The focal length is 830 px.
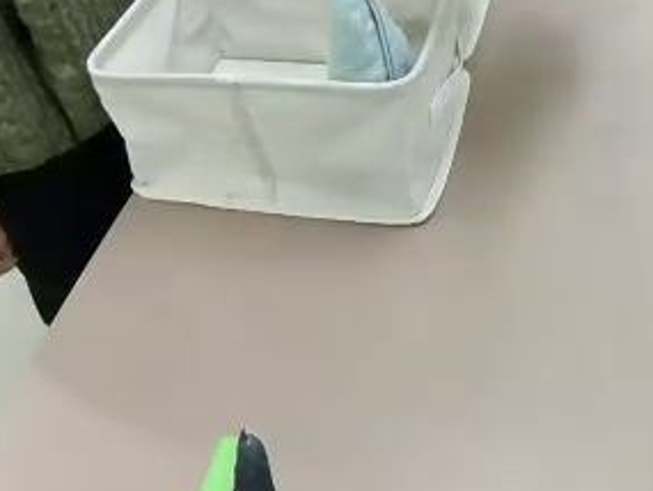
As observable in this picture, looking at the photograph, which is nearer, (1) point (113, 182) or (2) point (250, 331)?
(2) point (250, 331)

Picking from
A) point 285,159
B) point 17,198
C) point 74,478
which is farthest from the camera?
point 17,198

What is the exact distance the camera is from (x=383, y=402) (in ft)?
1.86

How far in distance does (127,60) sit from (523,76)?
14.83 inches

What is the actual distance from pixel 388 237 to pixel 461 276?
7.2 centimetres

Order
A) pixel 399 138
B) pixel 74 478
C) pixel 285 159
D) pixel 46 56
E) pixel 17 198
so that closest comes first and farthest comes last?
pixel 74 478 < pixel 399 138 < pixel 285 159 < pixel 46 56 < pixel 17 198

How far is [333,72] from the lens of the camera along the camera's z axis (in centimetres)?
60.5

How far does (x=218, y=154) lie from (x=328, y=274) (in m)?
0.13

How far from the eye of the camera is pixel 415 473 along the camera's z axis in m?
0.53

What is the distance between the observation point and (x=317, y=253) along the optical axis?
668 mm

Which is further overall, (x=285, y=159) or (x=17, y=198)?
(x=17, y=198)

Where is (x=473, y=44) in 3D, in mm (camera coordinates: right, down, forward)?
(150, -206, 828)

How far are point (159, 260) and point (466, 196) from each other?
262 mm

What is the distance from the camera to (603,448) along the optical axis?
0.52 meters

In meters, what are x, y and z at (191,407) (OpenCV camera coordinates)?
(-0.098, 0.116, 0.585)

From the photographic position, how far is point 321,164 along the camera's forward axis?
0.65m

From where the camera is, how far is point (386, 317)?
0.61 metres

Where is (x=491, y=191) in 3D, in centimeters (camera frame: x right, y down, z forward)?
(13.8, -4.5, 68.6)

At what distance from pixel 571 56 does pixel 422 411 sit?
42.6 cm

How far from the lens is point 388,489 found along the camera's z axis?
0.52m

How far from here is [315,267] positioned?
0.66m

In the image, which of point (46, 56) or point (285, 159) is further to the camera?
point (46, 56)

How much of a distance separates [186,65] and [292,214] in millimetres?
216
